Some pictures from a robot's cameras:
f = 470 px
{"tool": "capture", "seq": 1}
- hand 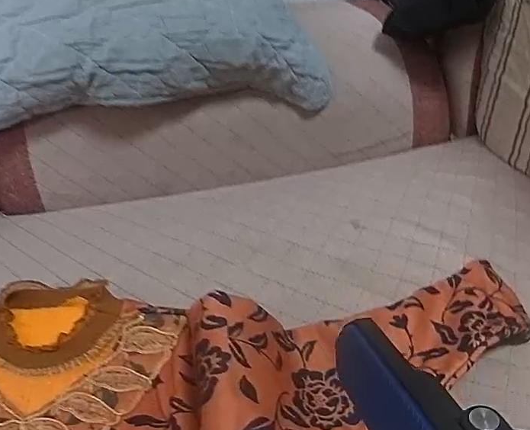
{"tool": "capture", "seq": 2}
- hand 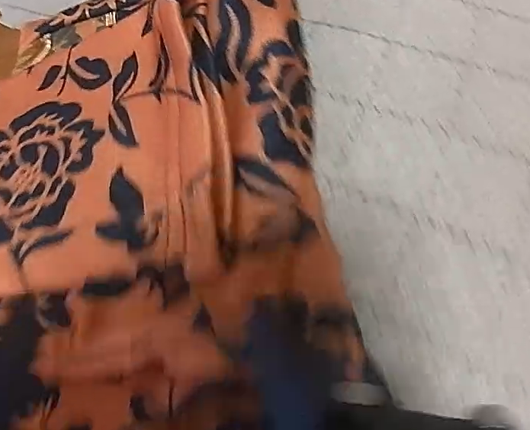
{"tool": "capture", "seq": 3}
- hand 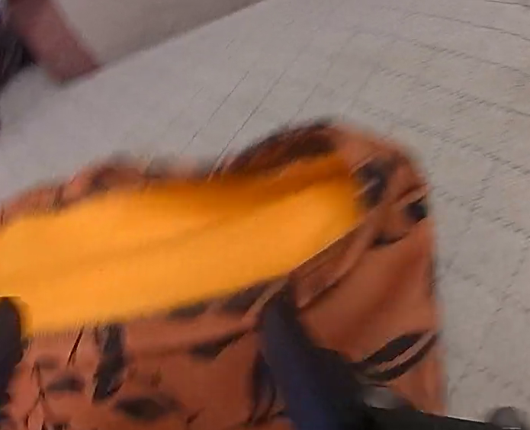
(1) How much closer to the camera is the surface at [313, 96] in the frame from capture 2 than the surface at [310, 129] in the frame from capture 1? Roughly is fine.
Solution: 53 centimetres
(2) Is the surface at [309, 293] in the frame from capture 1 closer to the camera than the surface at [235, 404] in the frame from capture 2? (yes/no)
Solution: No
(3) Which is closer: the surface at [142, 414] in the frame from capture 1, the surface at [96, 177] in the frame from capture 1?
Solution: The surface at [142, 414] in the frame from capture 1
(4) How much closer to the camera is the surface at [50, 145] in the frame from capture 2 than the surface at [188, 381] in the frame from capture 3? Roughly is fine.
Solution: 3 centimetres
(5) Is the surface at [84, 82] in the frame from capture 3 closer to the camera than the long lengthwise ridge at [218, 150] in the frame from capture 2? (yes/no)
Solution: No
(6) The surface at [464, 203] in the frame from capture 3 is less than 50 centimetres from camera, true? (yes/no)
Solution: Yes
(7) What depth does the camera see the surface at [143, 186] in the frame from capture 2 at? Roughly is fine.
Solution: 16 centimetres
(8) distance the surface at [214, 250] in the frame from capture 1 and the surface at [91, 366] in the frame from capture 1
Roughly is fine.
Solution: 21 centimetres
